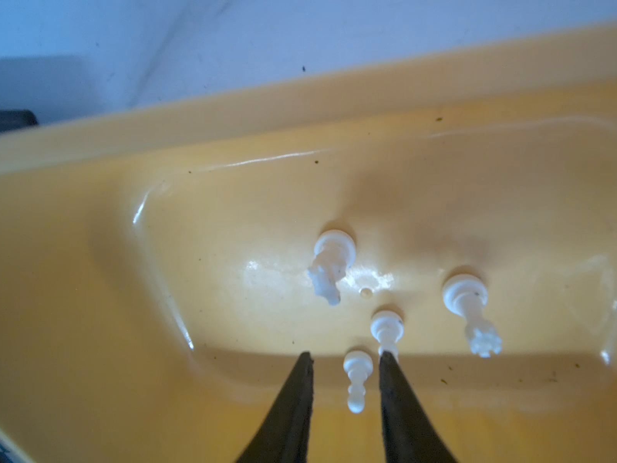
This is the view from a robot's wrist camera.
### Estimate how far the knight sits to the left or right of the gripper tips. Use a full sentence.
The left/right displacement of the knight relative to the tool tip is 0.4 cm to the left.

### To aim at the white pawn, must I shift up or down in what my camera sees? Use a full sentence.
In image space, the end effector points at the white pawn after moving down.

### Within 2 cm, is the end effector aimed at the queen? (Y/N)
N.

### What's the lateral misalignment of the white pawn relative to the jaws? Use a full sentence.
The side-to-side move that centers the gripper on the white pawn is 0.8 cm to the right.

